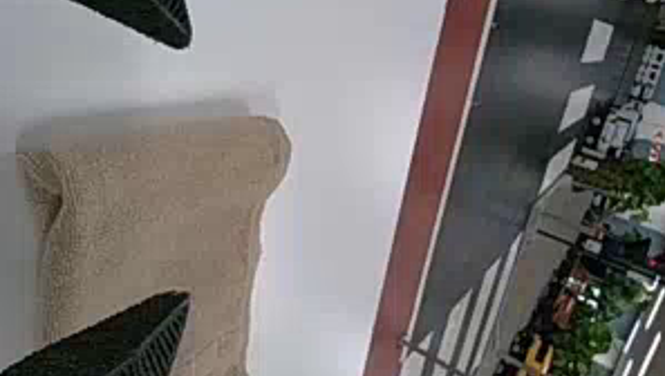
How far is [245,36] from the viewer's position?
351 millimetres

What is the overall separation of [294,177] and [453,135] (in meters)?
2.926

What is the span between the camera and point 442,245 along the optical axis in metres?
3.870

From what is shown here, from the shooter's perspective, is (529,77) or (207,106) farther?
(529,77)

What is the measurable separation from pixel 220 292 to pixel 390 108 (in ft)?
0.904

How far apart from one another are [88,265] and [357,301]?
427 millimetres

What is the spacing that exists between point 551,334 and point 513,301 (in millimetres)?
3134

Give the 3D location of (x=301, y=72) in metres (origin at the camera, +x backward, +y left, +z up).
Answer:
(-0.409, 0.026, 0.097)

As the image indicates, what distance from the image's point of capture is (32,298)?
1.002 feet

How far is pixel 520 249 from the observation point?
21.646 feet

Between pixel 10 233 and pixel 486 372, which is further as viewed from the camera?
pixel 486 372

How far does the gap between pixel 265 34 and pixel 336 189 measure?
0.205 meters

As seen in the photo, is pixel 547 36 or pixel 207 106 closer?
pixel 207 106

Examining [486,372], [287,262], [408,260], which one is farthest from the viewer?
[486,372]

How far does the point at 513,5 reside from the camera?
10.755ft

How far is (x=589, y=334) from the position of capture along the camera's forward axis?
398.14 inches

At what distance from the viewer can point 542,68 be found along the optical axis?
449.1cm

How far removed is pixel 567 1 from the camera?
4383 mm

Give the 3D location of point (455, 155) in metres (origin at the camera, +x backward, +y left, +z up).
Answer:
(-3.401, -0.884, 0.233)

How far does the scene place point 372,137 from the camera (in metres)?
0.538

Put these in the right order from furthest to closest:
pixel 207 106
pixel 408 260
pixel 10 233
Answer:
pixel 408 260 → pixel 207 106 → pixel 10 233

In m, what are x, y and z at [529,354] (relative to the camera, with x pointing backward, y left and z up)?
(-8.757, -3.655, -3.098)

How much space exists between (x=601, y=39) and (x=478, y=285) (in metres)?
4.055
